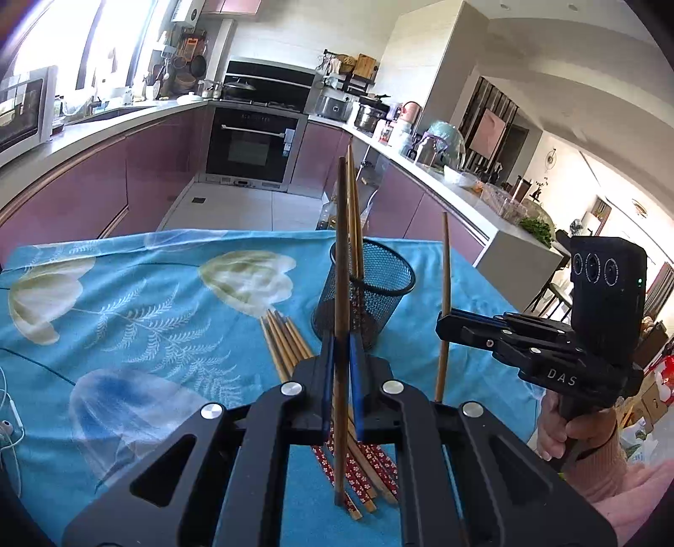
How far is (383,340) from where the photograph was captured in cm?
30.7

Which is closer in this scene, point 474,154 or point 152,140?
point 152,140

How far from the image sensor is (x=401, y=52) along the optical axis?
174.1cm

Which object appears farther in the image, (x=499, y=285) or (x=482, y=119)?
(x=482, y=119)

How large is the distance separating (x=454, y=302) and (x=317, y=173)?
2198 mm

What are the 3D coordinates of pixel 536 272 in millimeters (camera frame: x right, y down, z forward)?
(828, 2, 862)

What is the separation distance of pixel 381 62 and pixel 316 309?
117.24 inches

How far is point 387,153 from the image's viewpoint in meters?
1.311

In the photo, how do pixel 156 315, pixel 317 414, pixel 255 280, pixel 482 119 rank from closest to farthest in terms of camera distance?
pixel 317 414
pixel 156 315
pixel 255 280
pixel 482 119

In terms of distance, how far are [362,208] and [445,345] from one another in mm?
1659

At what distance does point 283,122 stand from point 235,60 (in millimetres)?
952

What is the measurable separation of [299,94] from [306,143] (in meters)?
0.628

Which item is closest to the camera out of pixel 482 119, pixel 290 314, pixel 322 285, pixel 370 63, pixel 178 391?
pixel 178 391

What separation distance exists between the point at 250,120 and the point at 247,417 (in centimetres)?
235.6

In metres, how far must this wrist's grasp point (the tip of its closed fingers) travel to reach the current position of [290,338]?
0.148

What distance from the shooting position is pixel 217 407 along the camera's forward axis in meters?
0.066

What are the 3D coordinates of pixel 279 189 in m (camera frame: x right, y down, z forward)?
(-0.571, -0.785, 2.353)

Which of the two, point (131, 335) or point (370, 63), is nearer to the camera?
point (131, 335)

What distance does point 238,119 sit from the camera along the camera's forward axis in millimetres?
1818

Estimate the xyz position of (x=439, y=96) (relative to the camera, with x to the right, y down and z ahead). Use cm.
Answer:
(71.3, -125.6, 143.8)

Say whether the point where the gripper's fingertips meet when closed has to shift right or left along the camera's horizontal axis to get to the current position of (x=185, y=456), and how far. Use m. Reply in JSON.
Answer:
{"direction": "left", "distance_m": 0.043}

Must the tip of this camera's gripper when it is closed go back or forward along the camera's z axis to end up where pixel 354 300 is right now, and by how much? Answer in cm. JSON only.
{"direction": "forward", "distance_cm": 10.6}

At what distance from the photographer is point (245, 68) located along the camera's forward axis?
1813 millimetres

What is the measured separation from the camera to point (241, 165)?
6.909 ft

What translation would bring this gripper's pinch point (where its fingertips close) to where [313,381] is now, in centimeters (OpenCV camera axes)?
(-0.9, 0.4, -4.4)

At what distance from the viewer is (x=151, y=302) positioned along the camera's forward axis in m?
0.231

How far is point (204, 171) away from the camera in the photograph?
6.614 ft
